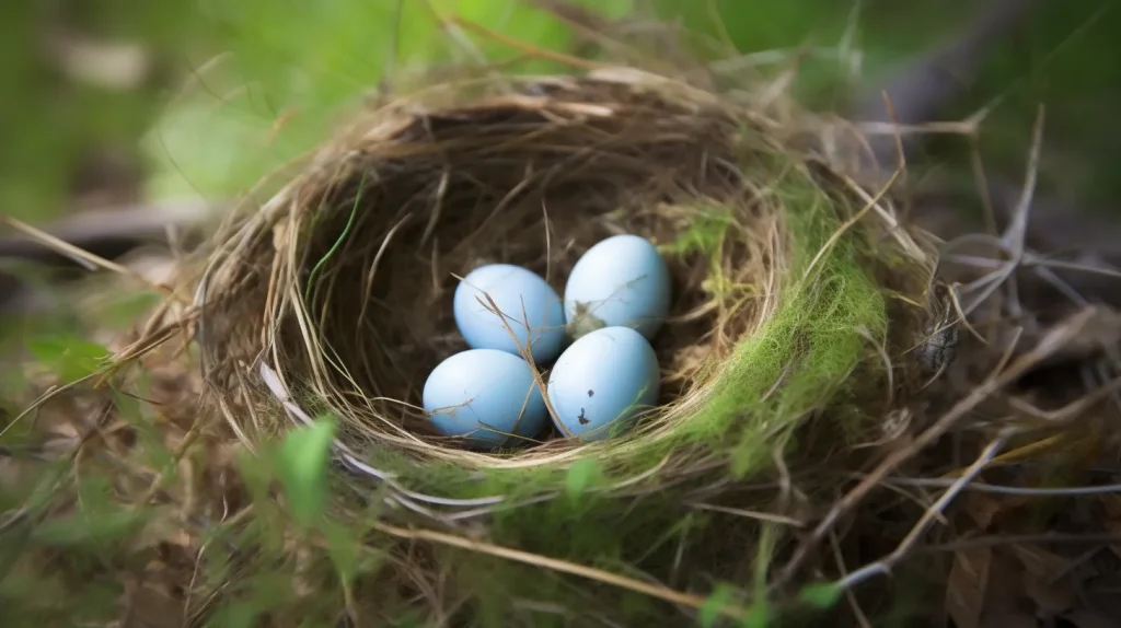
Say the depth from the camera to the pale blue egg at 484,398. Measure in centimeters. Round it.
Maybe 20 cm.
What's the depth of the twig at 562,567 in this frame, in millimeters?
150 mm.
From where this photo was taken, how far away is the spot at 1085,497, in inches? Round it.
Maybe 7 in.
